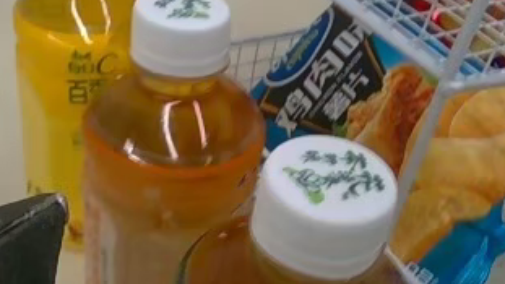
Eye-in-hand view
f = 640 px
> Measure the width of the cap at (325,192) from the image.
0.029 metres
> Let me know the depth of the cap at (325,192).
0.135 metres
